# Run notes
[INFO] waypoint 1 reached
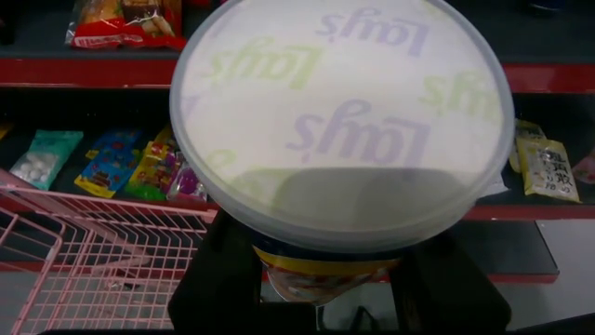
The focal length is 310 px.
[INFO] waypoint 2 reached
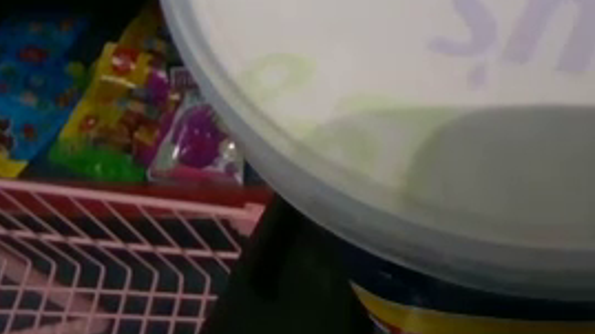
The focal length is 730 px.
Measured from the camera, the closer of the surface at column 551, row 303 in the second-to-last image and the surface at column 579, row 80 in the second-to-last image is the surface at column 579, row 80 in the second-to-last image.
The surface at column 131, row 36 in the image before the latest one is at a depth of 44 centimetres.
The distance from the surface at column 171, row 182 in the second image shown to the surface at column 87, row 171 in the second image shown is 9 centimetres.
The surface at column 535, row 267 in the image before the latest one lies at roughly 110 centimetres from the camera.
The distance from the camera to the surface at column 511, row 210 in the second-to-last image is 77 centimetres.
